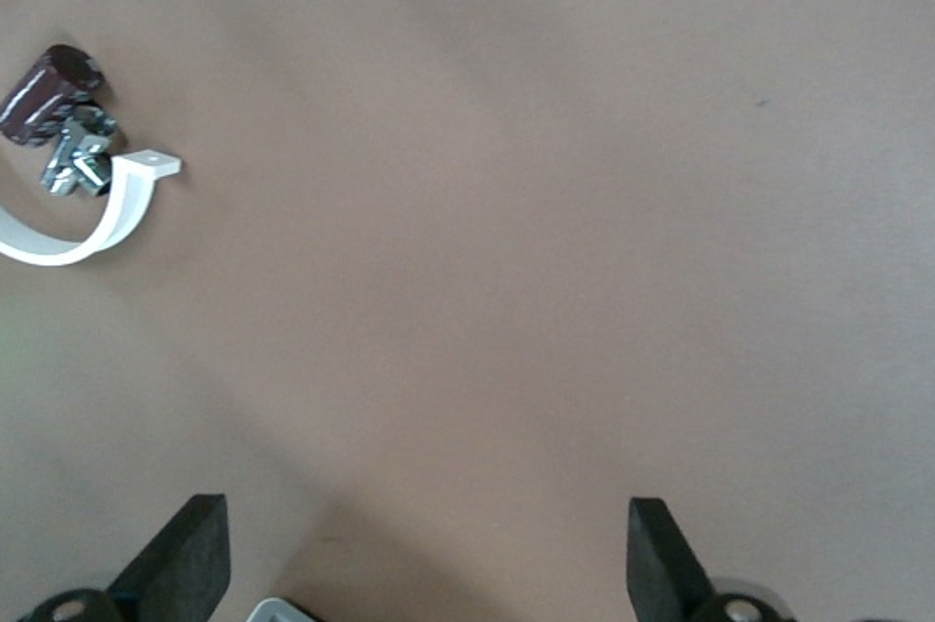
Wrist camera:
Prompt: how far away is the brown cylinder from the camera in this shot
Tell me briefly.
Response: The estimated depth of the brown cylinder from the camera is 356mm.

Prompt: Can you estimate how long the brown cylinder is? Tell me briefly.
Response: The maximum extent of the brown cylinder is roughly 65mm.

